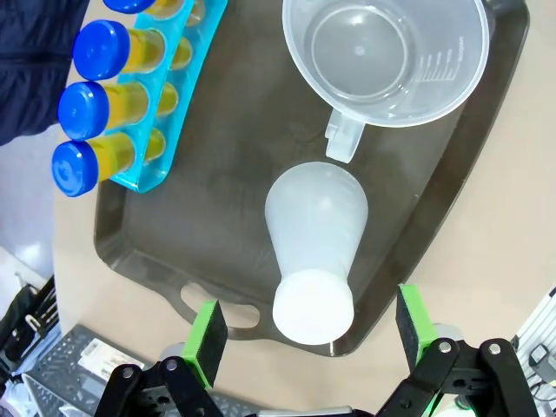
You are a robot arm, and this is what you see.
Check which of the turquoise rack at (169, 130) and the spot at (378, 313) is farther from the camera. the spot at (378, 313)
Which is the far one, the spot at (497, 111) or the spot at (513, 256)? the spot at (513, 256)
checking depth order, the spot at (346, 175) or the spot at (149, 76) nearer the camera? the spot at (149, 76)
